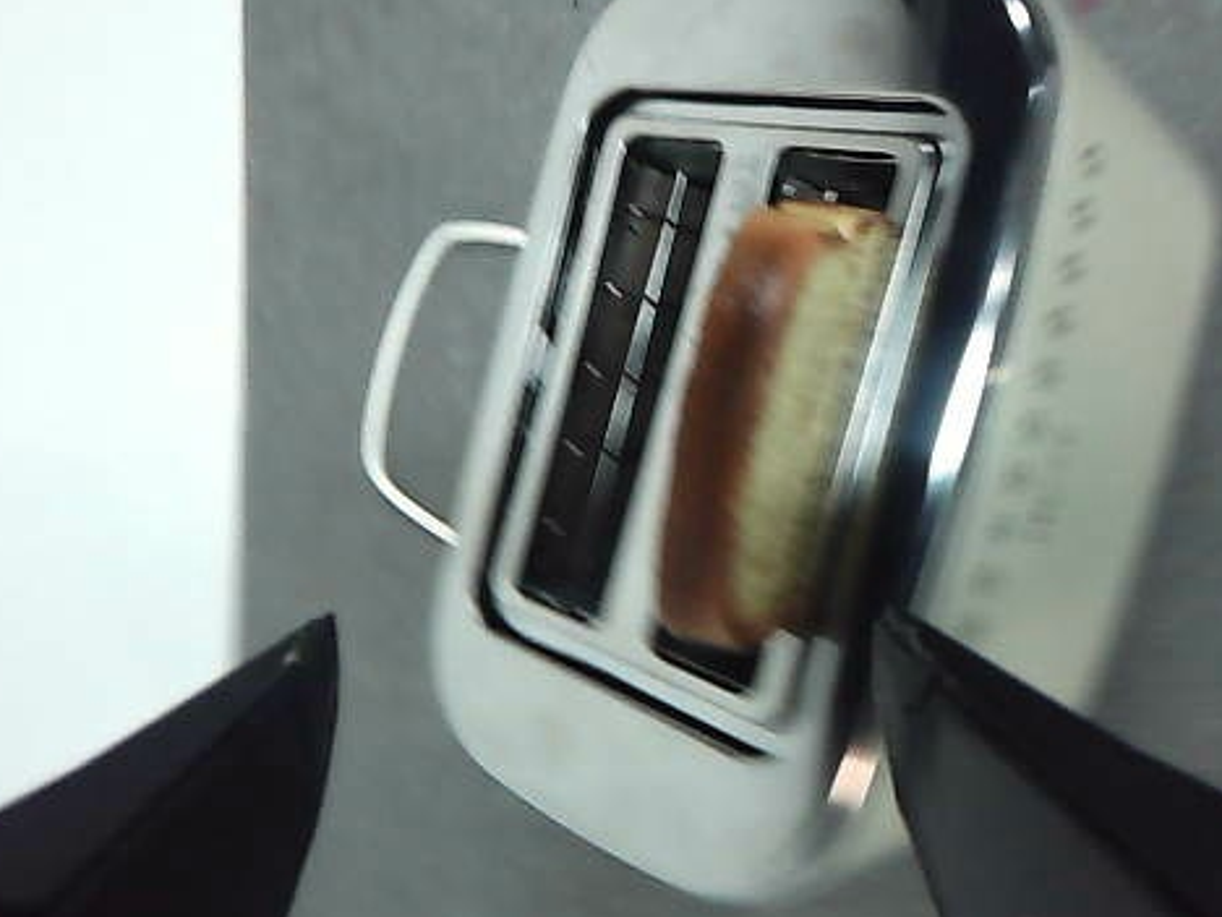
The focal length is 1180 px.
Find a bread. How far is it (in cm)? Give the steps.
Pixel: (805, 273)
Opposite edges: (713, 644), (818, 205)
Size in pixels = √((818 − 713)² + (644 − 205)²) = 451 px
Actual size ≈ 10.8 cm
Distance from the camera = focal length × actual size ÷ size in pixels = 1180 × 10.8 ÷ 451 = 28.3 cm
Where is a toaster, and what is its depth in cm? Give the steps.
Pixel: (904, 77)
Opposite edges: (508, 788), (1089, 45)
Size in pixels = √((1089 − 508)² + (788 − 45)²) = 943 px
Actual size ≈ 25.2 cm
Distance from the camera = focal length × actual size ÷ size in pixels = 1180 × 25.2 ÷ 943 = 31.5 cm
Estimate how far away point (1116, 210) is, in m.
0.32
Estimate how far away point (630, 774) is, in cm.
32.0
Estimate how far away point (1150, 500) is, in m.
0.40
